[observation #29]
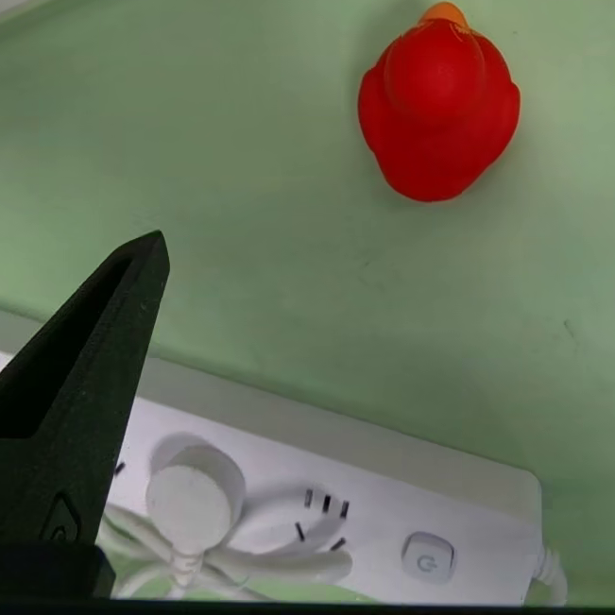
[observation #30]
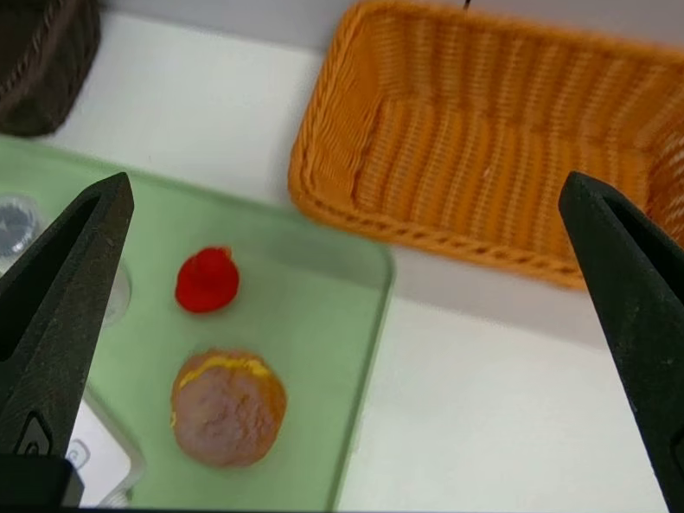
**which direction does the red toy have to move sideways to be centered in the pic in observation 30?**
right

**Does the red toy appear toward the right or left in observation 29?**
right

